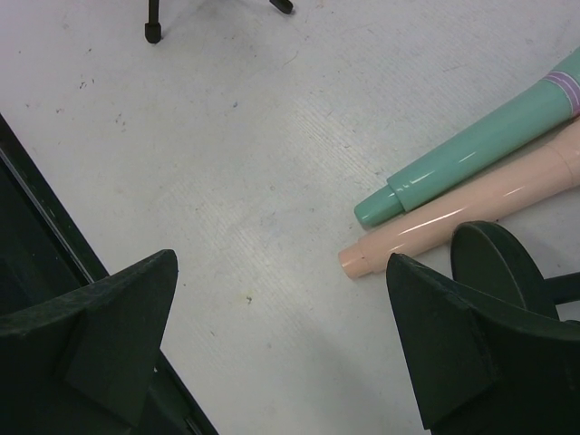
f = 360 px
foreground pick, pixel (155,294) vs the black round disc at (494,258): pixel (155,294)
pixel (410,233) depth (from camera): 27.0 centimetres
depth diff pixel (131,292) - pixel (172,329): -24.5 centimetres
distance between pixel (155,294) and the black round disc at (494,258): 17.9 centimetres
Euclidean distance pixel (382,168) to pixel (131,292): 24.9 centimetres
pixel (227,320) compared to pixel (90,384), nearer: pixel (90,384)
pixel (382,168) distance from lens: 30.9 centimetres
